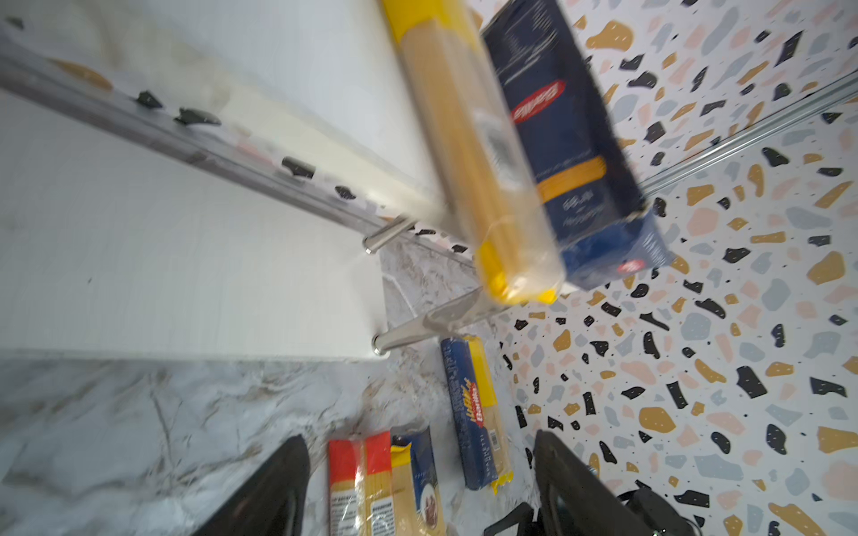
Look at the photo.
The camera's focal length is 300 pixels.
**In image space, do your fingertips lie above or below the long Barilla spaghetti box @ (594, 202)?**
below

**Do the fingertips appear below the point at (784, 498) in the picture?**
no

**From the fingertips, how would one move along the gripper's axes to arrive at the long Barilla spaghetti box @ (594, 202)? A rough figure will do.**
right: 10 centimeters / up: 5 centimeters / forward: 11 centimeters

